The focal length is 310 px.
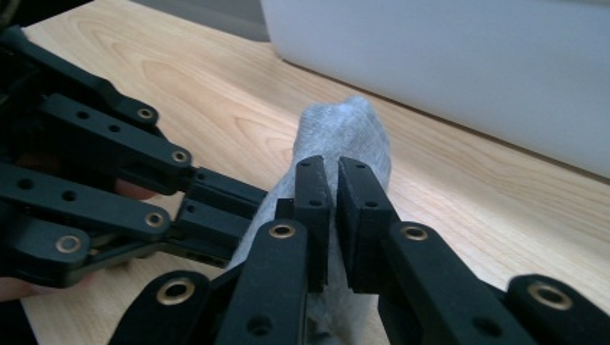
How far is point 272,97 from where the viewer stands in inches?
8.51

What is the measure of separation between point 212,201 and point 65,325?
0.08 m

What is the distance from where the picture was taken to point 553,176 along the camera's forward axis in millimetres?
152

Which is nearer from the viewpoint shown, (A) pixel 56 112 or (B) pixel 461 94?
(A) pixel 56 112

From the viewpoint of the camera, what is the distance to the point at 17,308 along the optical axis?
142 millimetres

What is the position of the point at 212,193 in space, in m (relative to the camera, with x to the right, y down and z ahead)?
(-0.037, 0.008, 0.125)

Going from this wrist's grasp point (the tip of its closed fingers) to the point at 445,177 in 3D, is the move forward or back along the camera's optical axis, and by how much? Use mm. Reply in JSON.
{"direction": "forward", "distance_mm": 46}

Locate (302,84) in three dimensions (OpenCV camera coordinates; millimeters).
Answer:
(-1, -63, 222)

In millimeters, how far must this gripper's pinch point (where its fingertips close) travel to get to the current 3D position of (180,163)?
59

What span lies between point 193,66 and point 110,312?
0.622 ft

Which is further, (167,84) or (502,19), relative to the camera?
(167,84)

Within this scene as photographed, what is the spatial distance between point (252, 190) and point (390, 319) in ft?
0.24

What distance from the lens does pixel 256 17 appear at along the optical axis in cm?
29.3

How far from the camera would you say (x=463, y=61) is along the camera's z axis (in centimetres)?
14.8

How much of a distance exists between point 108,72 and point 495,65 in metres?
0.28

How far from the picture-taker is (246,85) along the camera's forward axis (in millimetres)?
229

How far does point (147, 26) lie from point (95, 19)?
3.09 inches

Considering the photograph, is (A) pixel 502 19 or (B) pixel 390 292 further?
(A) pixel 502 19

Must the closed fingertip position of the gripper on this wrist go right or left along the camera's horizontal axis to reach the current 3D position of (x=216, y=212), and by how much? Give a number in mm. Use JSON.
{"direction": "left", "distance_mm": 43}

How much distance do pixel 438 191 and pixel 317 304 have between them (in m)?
0.10

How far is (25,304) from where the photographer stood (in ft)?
0.46

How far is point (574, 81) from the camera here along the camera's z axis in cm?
12.4

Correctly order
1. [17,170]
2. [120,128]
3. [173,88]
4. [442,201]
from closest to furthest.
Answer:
[17,170]
[120,128]
[442,201]
[173,88]

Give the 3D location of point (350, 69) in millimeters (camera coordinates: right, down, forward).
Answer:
(29, -66, 201)

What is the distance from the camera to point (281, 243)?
0.06 m

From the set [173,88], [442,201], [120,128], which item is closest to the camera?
[120,128]

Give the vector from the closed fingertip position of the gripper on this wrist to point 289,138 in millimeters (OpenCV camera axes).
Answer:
(-18, -27, 76)
